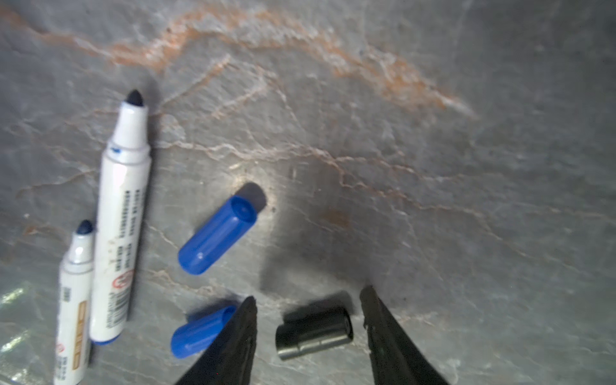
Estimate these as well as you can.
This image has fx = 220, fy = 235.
What's the camera depth reading for the black pen cap in cm? Leave out the unit. 9.9
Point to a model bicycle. not in view
Determine the distance from the surface at (184, 88) to the surface at (128, 160). Answer in cm. Leave out the unit. 3.0
Along the viewing direction, how far away is the surface at (108, 127) in cm? Leave out the unit. 8.3
